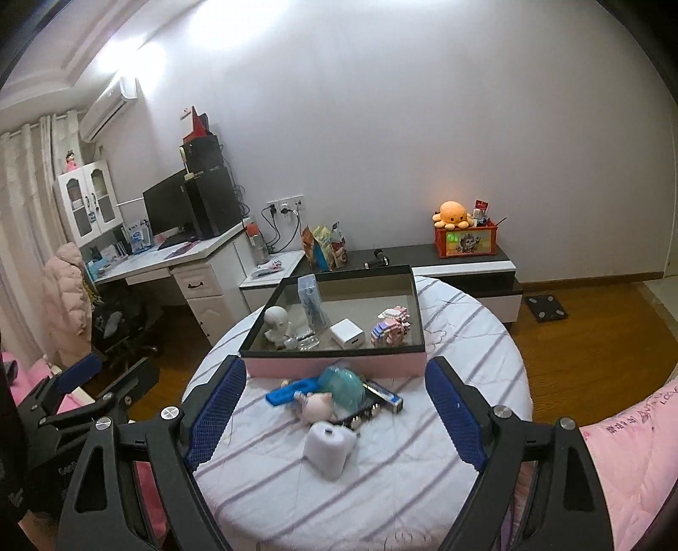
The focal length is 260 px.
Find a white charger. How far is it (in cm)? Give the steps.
Position in the image: (348, 333)
Edge pixels: (337, 342), (357, 326)
Apparent size = sqrt((357 - 337)^2 + (342 - 326)^2) = 26 px
Actual size: about 4.3 cm
Distance from the camera = focal length * actual size / apparent size = 260 * 4.3 / 26 = 43.0 cm
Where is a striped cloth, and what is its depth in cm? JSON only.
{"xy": [403, 479], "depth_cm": 21.6}
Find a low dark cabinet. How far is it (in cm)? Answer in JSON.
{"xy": [466, 263], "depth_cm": 116.7}
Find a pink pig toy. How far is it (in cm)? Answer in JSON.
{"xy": [318, 406], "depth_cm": 29.8}
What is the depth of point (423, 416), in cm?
28.1
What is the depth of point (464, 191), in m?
1.25
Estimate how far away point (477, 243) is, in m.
1.17
